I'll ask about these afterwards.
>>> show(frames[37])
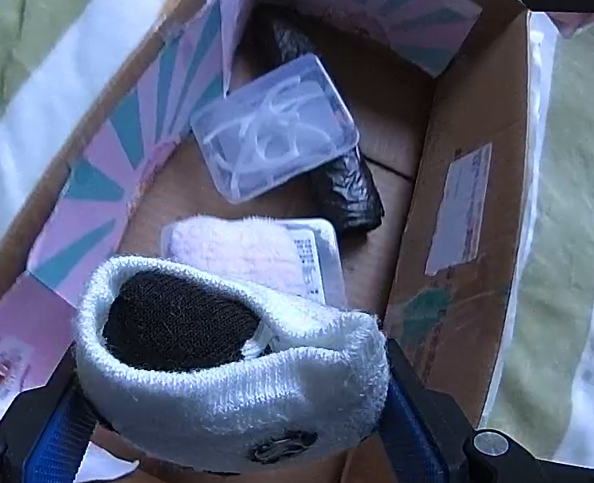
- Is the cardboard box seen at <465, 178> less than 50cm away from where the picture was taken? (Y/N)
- Y
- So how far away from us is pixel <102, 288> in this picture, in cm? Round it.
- 9cm
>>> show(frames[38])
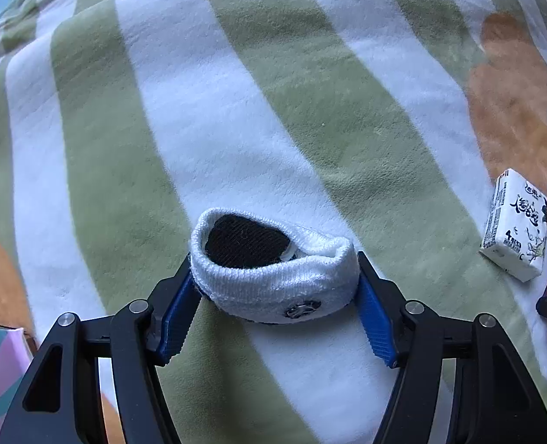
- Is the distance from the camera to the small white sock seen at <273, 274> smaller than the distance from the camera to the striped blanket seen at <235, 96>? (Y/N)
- Y
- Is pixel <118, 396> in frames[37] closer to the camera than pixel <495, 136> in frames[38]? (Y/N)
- Y
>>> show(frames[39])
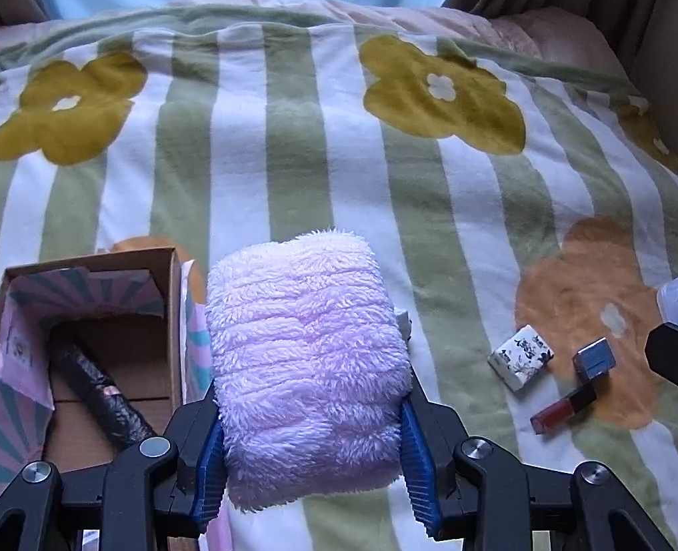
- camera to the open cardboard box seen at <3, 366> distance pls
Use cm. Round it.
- 24cm
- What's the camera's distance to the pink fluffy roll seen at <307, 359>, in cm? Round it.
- 10cm
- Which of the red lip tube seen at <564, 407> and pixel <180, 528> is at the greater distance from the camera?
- The red lip tube seen at <564, 407>
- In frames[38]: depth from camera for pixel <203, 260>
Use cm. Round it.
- 8cm
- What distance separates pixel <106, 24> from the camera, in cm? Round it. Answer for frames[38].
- 13cm
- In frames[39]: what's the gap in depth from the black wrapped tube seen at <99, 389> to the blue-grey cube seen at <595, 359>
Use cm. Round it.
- 7cm
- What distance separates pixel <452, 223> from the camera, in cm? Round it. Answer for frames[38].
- 13cm
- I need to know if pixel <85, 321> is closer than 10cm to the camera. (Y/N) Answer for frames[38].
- Y
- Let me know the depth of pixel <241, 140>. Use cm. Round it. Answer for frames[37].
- 26cm
